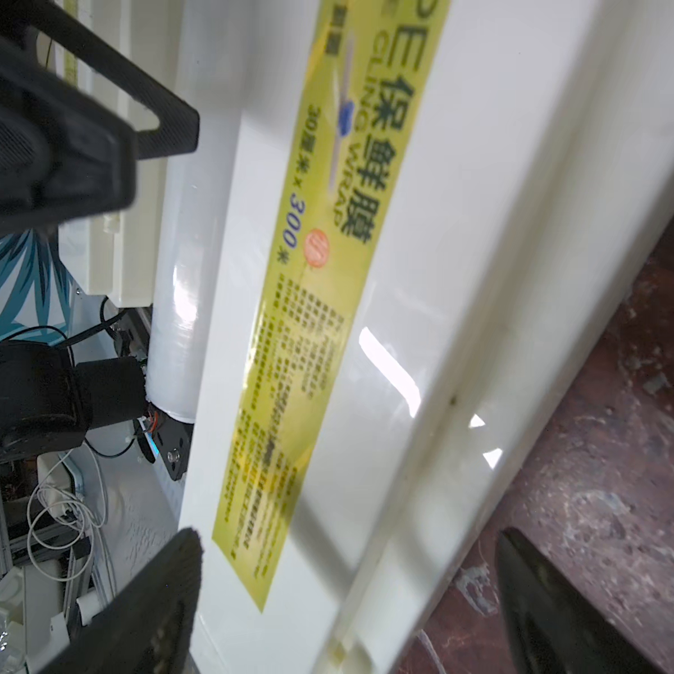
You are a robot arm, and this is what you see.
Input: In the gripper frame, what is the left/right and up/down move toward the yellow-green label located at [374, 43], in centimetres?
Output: 0.5 cm to the right; 10.1 cm up
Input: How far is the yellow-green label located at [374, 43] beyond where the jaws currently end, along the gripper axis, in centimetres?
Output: 2.1 cm
